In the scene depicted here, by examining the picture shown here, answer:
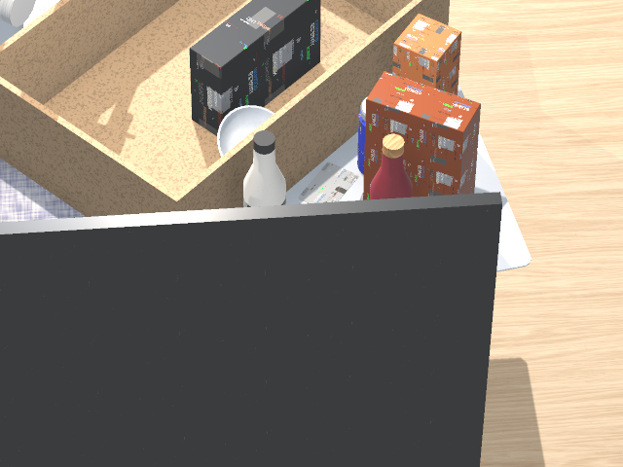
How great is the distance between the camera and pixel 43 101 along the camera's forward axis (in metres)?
4.195

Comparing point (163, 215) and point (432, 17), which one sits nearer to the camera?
point (163, 215)

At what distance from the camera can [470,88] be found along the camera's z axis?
5328 mm

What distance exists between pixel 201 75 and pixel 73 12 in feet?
0.723

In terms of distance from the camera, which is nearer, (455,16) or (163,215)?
(163,215)

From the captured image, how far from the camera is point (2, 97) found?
4016 mm

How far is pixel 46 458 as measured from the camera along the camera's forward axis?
3738mm

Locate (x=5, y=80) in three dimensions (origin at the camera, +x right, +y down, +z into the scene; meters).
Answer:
(-0.439, -0.220, 4.000)

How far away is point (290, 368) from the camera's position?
143.22 inches

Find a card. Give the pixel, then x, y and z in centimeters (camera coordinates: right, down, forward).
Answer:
(328, 185), at (2.5, -7.1, 409.8)

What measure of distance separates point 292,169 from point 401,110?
0.844ft

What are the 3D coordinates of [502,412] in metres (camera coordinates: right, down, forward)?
(0.330, 0.308, 4.814)

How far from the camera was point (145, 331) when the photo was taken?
355.5 cm

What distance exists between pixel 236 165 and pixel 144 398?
1.401 ft

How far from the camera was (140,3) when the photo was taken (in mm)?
4267

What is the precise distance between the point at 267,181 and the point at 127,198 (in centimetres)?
20.9

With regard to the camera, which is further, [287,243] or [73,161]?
[73,161]

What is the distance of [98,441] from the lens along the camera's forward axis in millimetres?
3719
